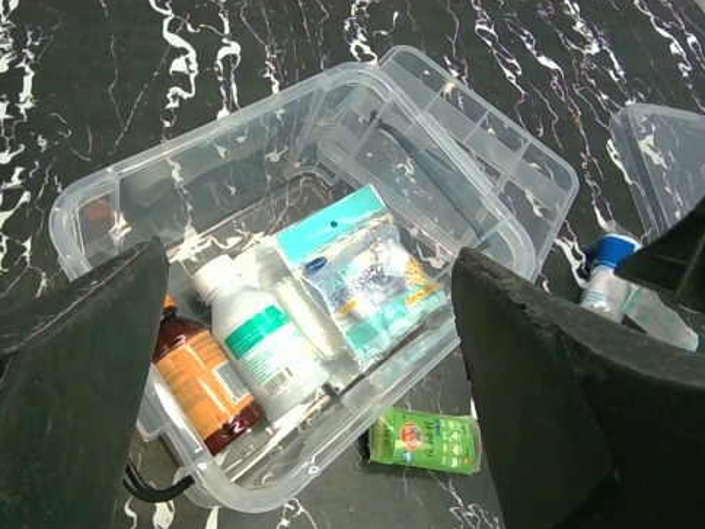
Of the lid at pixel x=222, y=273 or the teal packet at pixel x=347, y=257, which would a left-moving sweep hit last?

the lid

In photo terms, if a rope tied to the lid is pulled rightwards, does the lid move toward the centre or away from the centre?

toward the centre

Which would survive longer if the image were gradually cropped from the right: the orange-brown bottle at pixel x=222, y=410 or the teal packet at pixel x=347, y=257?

the orange-brown bottle

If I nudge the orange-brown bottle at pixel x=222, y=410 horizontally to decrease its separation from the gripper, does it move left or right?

right

